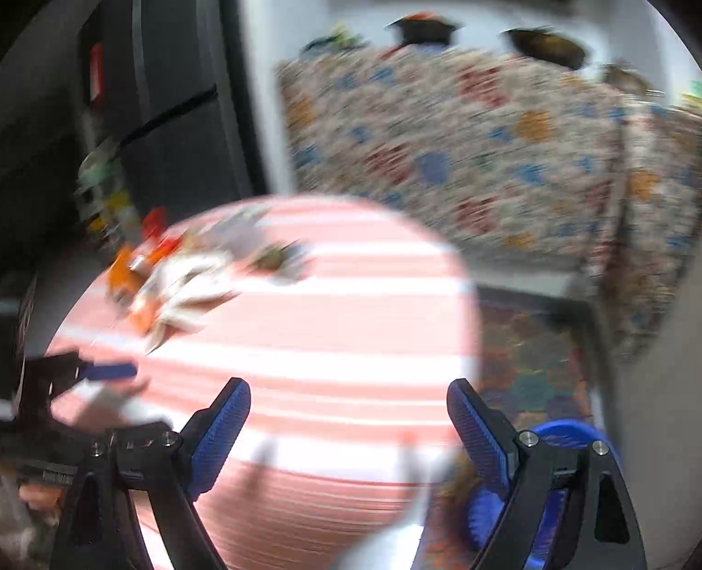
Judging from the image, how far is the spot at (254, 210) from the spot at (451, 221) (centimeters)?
51.7 centimeters
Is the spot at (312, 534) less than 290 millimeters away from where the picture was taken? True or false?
True
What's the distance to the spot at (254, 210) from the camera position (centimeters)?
54.7 centimeters
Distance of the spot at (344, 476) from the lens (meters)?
0.156 meters
